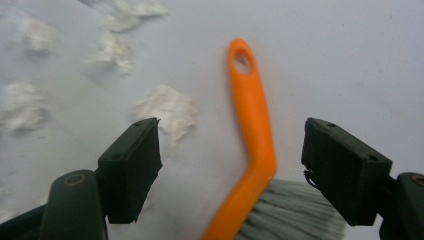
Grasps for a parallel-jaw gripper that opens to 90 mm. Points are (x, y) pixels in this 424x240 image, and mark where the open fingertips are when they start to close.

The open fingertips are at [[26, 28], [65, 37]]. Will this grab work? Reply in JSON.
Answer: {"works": true}

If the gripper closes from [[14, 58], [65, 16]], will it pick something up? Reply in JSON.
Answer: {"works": true}

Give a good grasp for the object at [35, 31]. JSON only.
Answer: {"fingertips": [[16, 41], [66, 38]]}

